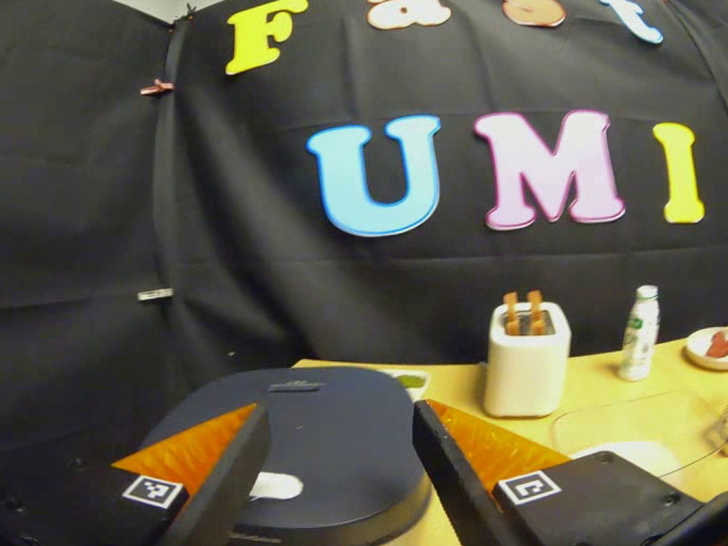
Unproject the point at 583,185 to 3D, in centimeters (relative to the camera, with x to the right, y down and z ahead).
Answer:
(52.2, -22.0, 66.2)

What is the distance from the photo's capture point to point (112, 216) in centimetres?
73.7

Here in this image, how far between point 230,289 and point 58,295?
0.490 m

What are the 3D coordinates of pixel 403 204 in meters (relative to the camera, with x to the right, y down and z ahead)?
(0.094, -0.180, 0.781)

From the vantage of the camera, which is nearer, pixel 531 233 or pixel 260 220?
pixel 531 233

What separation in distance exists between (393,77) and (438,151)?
0.256 m

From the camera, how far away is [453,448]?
10.4cm

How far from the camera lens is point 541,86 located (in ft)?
2.118

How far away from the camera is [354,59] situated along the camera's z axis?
731 mm

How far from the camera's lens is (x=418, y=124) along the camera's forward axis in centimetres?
74.2

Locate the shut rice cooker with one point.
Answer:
[327, 457]

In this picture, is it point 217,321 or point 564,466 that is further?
point 217,321

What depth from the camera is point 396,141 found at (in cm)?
76.1

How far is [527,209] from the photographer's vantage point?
2.339ft

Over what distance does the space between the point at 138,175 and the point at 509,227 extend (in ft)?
3.375

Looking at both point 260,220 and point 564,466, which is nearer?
point 564,466

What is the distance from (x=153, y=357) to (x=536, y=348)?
953mm

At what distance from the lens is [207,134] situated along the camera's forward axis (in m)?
0.858
